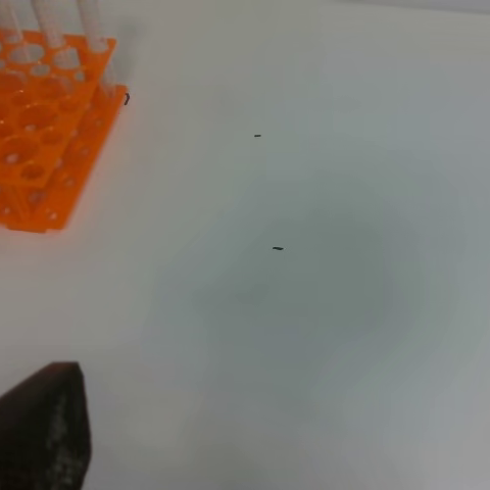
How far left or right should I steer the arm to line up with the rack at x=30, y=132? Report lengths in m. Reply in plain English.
The lateral shift required before the jaws line up with the rack at x=30, y=132 is 0.199 metres to the left.
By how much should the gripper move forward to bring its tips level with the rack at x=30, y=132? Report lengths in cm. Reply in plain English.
Projected onto the approach axis, the distance from the fingertips to the rack at x=30, y=132 comes to 35.7 centimetres.
